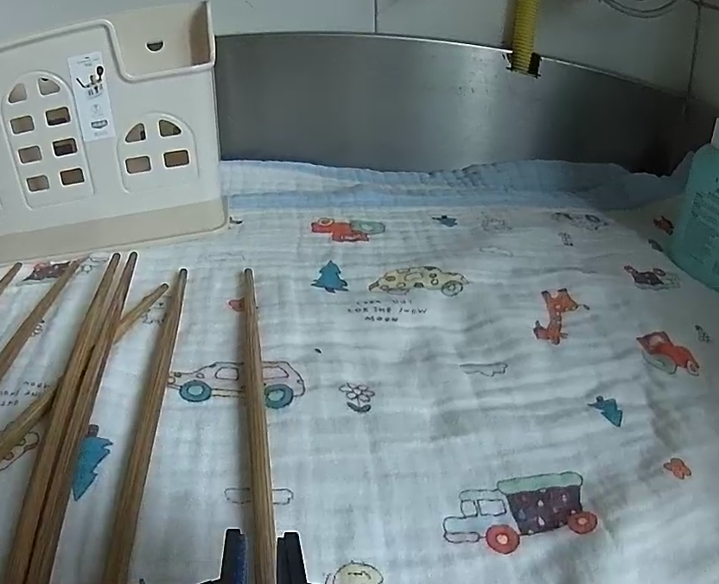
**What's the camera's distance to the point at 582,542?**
Seen from the camera, the point at 582,542 lies at a depth of 15.3 centimeters.

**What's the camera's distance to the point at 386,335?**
Seen from the camera, the point at 386,335 lies at a depth of 23.9 centimeters.

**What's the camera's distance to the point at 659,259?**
Seen from the camera, the point at 659,259 lies at a depth of 35.0 centimeters.

